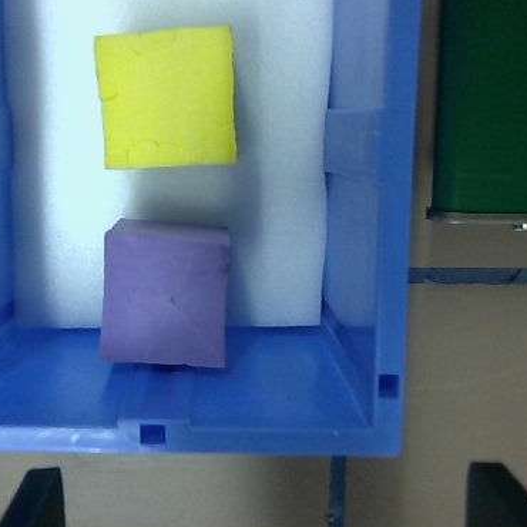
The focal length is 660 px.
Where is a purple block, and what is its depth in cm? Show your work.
Location: (165, 271)
Edge pixels: (104, 289), (225, 296)
Size in pixels = √((225 - 104)² + (296 - 289)²) = 121 px
True size ≈ 5.6 cm
Distance from the camera = focal length × true size / size in pixels = 660 × 5.6 / 121 = 30.5 cm
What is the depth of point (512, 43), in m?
0.305
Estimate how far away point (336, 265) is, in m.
0.330
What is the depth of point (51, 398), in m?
0.295
